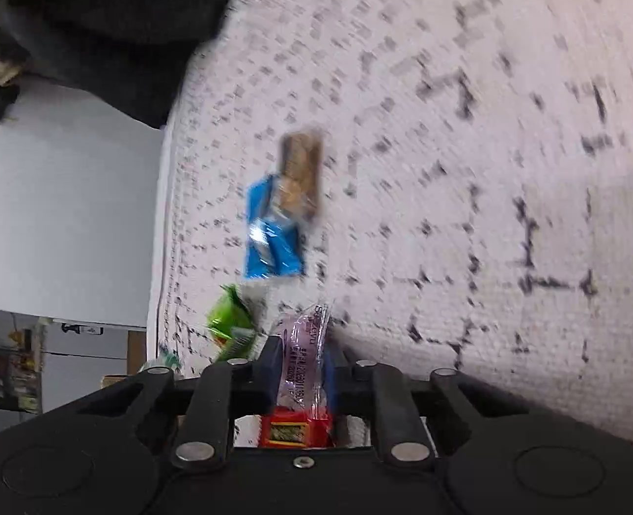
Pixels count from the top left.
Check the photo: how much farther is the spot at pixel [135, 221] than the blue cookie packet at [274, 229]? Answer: 108.5 centimeters
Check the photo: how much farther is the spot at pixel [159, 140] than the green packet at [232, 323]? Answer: 113.9 centimeters
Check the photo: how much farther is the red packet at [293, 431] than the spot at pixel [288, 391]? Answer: 2.5 centimeters
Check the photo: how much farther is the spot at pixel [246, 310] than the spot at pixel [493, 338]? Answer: 12.8 centimeters
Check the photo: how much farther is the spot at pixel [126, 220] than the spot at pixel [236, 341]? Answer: 103.8 centimeters
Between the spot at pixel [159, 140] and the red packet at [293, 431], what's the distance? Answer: 147.3 centimeters
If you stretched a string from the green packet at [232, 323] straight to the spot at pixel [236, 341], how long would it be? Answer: 1.2 centimeters
